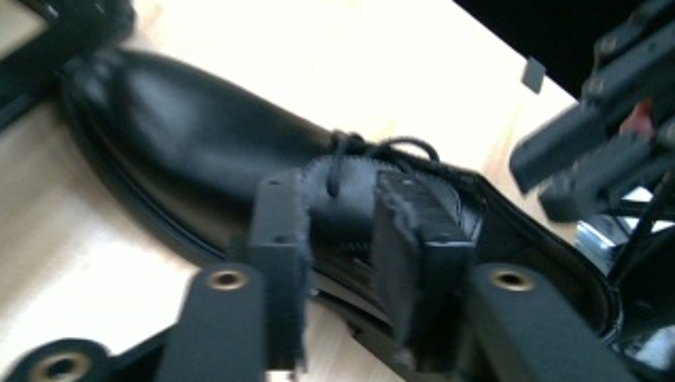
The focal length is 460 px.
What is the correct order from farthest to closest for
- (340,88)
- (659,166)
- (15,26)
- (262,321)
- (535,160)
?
(340,88), (15,26), (535,160), (659,166), (262,321)

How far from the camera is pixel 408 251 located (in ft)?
0.274

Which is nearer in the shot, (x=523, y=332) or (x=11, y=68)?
(x=523, y=332)

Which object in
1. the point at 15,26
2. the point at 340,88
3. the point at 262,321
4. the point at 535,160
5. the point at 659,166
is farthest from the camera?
the point at 340,88

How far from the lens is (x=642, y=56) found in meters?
0.194

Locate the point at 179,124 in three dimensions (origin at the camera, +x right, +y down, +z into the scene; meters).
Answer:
(-0.075, -0.032, 0.211)

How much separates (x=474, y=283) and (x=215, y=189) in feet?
0.499

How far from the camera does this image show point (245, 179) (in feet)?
0.678

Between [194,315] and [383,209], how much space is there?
1.89 inches

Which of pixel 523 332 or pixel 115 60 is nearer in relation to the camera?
pixel 523 332

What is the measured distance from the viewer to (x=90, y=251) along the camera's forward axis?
0.209 meters

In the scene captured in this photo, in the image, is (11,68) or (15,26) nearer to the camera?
(11,68)

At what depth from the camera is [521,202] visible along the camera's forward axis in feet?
1.244

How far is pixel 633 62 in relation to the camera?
0.638ft

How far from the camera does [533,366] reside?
57 millimetres

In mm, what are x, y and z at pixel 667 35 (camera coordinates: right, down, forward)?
(127, -60, 192)

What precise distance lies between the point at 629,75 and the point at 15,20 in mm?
307

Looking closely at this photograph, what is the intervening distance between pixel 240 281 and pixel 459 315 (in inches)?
1.49

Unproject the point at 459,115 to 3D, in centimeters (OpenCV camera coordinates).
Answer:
(10.0, -6.2, 39.6)

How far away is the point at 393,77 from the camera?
37.9 cm

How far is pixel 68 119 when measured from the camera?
222 millimetres

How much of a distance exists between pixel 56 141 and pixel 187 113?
77 millimetres
